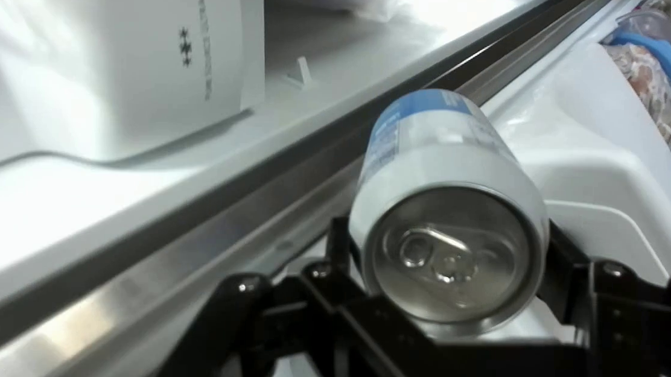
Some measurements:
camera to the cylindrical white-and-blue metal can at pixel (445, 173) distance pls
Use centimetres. 13.6 cm.
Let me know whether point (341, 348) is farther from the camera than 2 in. Yes.
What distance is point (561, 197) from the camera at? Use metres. 0.311 m.
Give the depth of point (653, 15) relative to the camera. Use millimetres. 830 mm.
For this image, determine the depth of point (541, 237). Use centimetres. 13.5 cm.
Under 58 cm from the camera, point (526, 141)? Yes.
